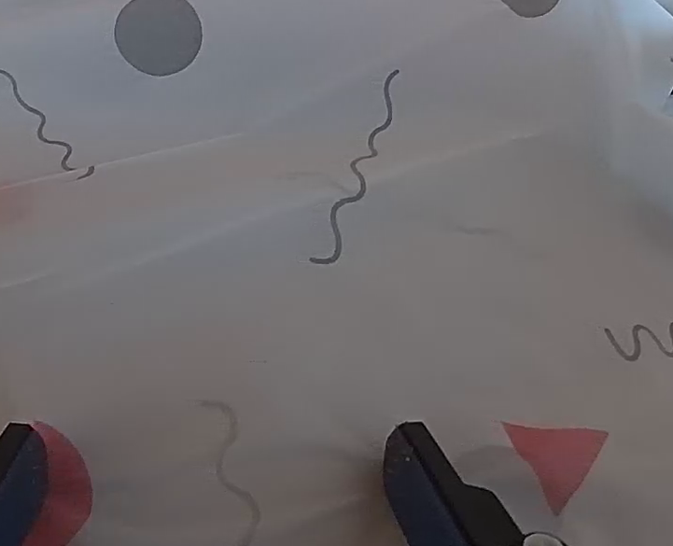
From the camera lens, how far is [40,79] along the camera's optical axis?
182mm

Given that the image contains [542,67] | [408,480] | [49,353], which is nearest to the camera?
[408,480]

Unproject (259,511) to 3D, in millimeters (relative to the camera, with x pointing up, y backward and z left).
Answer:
(-48, -108, 14)

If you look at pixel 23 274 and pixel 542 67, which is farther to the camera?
pixel 542 67

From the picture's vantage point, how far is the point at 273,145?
0.184 m

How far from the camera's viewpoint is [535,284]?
0.161 metres

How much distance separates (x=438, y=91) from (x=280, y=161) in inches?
2.52

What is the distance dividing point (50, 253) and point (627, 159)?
203 millimetres

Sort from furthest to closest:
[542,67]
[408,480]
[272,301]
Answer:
[542,67], [272,301], [408,480]

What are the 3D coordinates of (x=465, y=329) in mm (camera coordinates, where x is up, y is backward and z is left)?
(-15, -147, -34)

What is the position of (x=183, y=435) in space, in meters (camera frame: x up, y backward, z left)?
(-0.035, -0.116, 0.032)

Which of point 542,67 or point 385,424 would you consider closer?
point 385,424

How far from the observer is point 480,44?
189 millimetres

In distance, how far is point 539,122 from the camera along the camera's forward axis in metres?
0.202

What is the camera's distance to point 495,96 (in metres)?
0.197

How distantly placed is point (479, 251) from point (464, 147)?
0.153 ft

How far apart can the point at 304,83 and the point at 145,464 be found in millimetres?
136

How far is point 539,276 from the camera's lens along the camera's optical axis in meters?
0.163

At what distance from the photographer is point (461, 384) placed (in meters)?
0.135

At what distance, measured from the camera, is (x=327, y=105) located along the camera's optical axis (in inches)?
7.60

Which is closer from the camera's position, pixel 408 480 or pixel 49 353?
pixel 408 480

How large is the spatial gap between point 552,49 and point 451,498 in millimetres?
168

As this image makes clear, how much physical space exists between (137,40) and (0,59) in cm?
5.6
